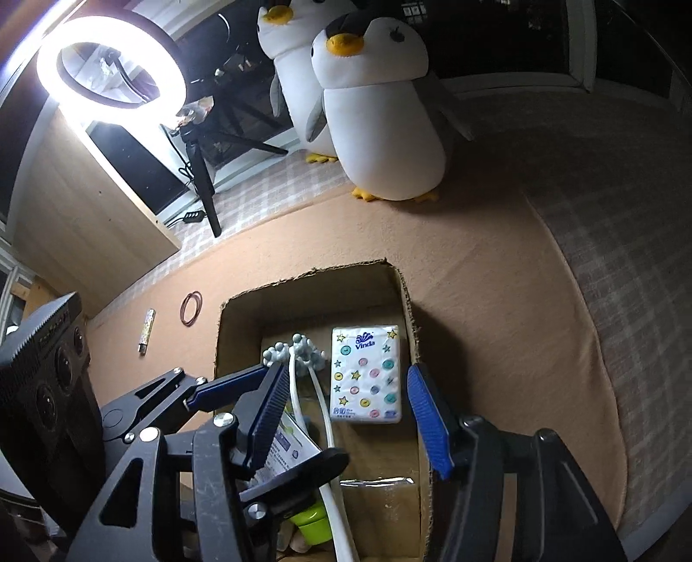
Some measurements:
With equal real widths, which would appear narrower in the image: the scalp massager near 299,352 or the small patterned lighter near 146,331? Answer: The small patterned lighter.
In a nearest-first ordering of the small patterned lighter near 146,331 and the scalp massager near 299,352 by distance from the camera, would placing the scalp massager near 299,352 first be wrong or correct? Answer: Correct.
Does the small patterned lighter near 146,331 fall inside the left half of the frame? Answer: Yes.
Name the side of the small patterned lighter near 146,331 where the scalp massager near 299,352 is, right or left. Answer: Right.
